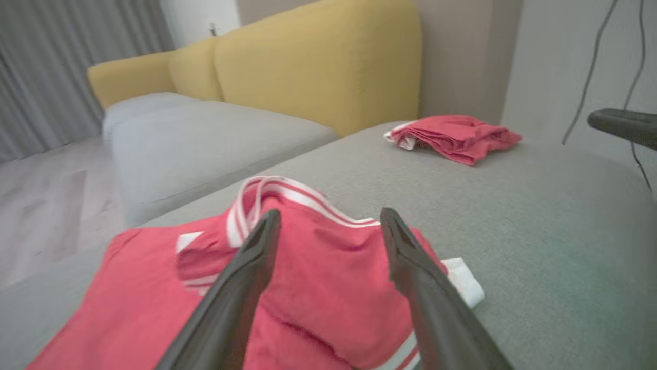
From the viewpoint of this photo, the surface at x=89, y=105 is 256.6 cm away.
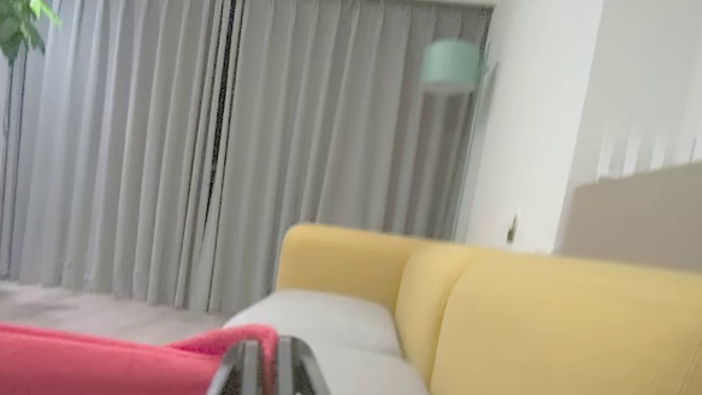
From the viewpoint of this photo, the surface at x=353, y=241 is 284.1 cm away.
